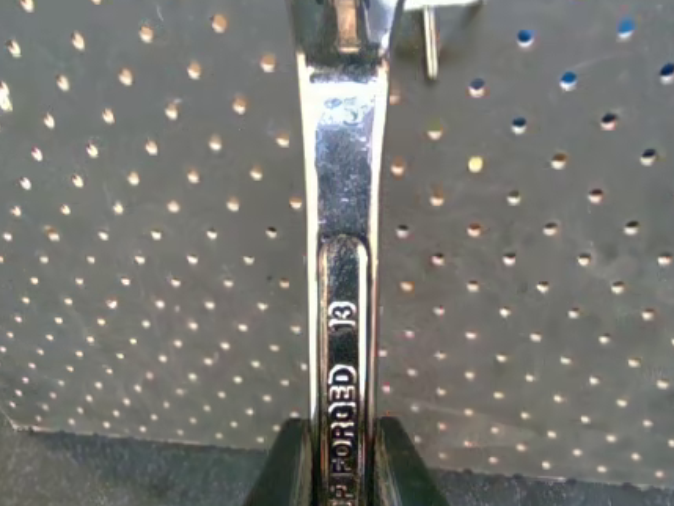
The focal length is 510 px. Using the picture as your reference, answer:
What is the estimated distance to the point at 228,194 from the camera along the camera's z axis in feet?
0.653

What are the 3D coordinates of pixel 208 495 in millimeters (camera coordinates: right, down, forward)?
(-74, 140, 288)

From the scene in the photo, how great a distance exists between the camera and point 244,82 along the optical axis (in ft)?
0.562

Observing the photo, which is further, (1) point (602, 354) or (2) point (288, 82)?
(1) point (602, 354)

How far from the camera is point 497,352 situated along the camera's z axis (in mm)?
222

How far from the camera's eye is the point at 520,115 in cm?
16.1

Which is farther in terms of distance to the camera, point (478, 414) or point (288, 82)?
point (478, 414)

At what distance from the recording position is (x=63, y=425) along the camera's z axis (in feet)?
1.087

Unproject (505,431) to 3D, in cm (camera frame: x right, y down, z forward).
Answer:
(8.3, 8.8, 25.1)

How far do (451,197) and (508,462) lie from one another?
163mm

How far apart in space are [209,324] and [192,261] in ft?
0.124

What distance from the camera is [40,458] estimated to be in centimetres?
32.4

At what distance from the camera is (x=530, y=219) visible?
181 mm

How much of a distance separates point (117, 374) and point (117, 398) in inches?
0.96

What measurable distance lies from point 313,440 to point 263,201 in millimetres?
130

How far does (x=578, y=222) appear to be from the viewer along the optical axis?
17.9 centimetres

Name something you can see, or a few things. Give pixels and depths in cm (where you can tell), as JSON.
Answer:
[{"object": "chrome wrench", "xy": [343, 249]}, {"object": "pegboard", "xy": [622, 263], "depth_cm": 18.4}]

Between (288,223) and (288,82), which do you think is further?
(288,223)
